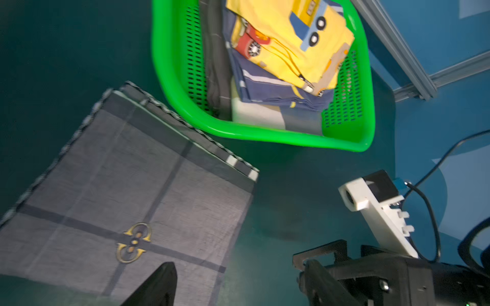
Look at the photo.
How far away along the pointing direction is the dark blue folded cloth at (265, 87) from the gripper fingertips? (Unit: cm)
20.0 centimetres
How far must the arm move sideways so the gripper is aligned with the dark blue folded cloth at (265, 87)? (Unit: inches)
Right: 1.3 inches
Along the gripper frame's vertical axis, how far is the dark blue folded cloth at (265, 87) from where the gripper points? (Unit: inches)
Up: 2.4 inches
